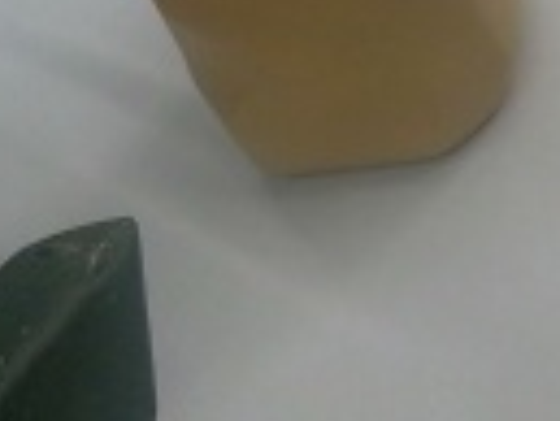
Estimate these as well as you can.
Question: what is distance of pixel (58, 58) to the camera
Answer: 29.2 cm

Question: Pixel (475, 379): more than 20 cm from the lens or not?
Answer: no

Question: From the camera, how far is pixel (266, 214)?
Answer: 21.7 cm

Question: I need the actual distance from pixel (284, 97) to pixel (475, 379), not the on-screen one.
Answer: 6.7 cm

